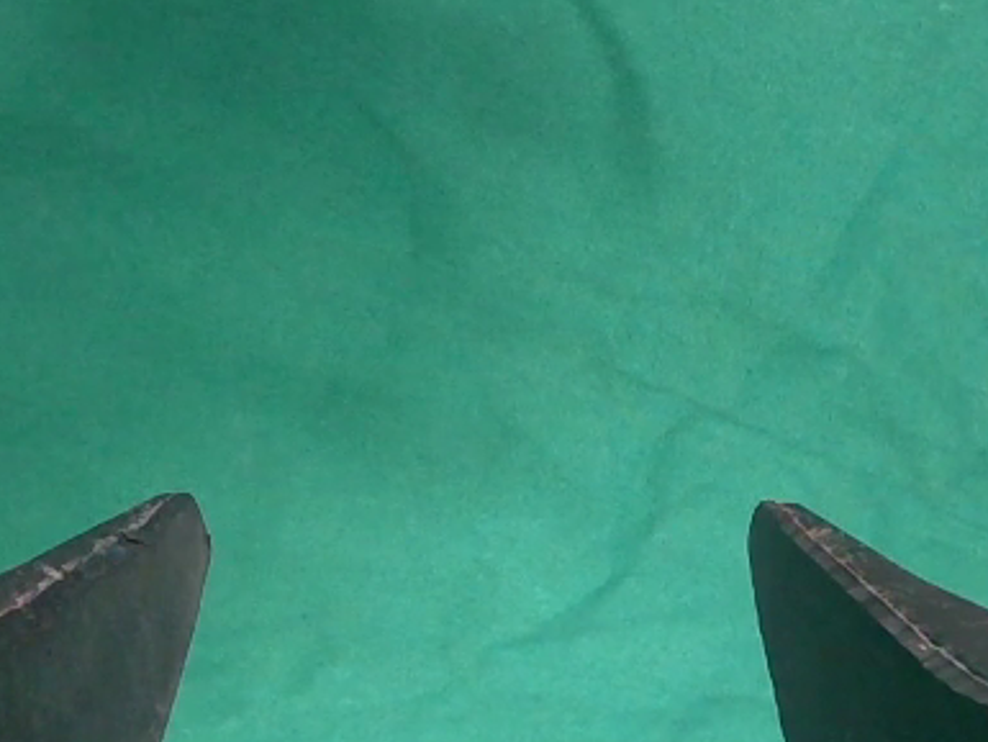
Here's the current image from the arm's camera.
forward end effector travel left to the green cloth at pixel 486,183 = 0.087 metres
